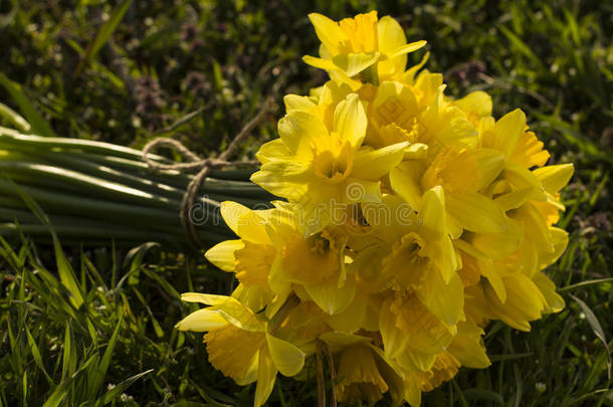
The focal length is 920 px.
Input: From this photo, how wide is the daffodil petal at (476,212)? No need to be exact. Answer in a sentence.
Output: The estimated width of the daffodil petal at (476,212) is 2 cm.
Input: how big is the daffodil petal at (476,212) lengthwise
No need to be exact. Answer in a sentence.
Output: The true length of the daffodil petal at (476,212), not its pixel size, is 4 cm.
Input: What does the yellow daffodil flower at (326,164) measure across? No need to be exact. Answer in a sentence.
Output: The span of the yellow daffodil flower at (326,164) from edge to edge is 8 cm.
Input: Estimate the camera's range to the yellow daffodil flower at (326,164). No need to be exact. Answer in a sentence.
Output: Judging by eye, the yellow daffodil flower at (326,164) is 50 cm from the camera.
